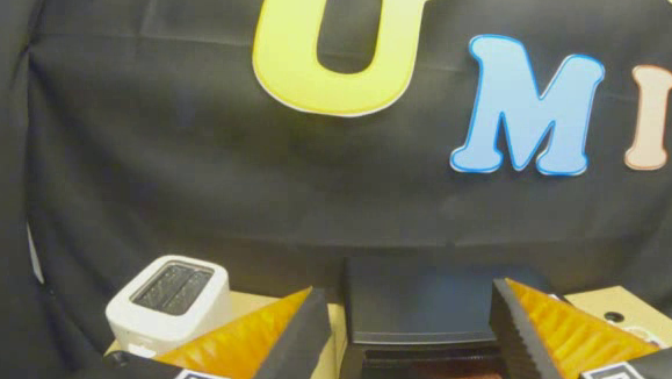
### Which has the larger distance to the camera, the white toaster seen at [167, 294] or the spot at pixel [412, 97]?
spot at pixel [412, 97]

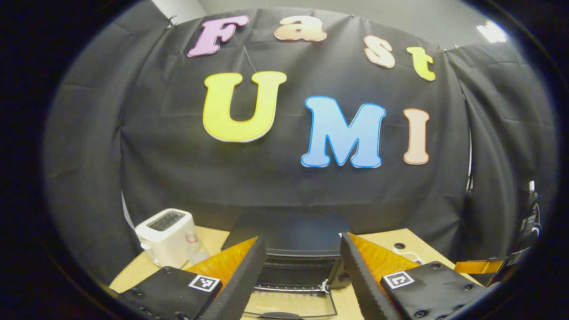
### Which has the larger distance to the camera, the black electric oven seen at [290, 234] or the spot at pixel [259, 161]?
spot at pixel [259, 161]

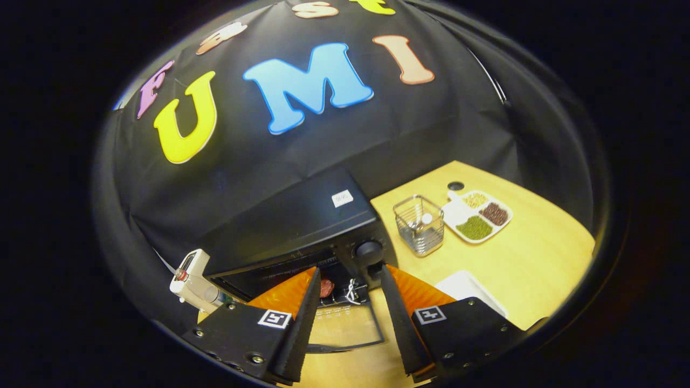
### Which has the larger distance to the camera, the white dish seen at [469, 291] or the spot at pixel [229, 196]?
spot at pixel [229, 196]

